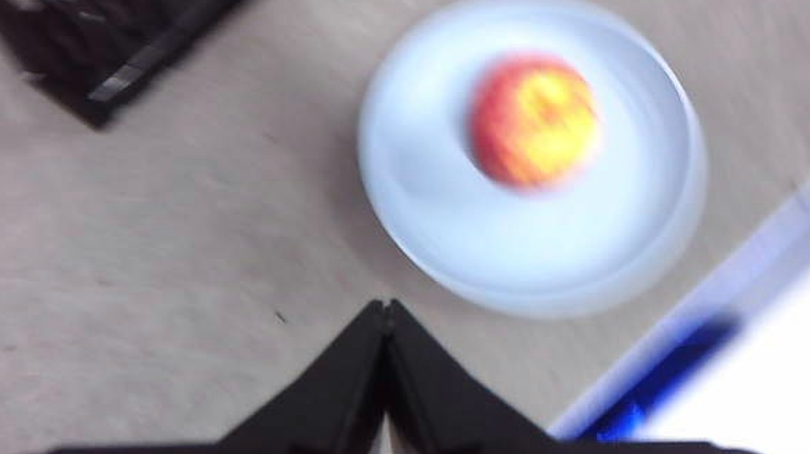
Do you know how wide the white plate at pixel x=576, y=247 is?
Answer: 19.8 cm
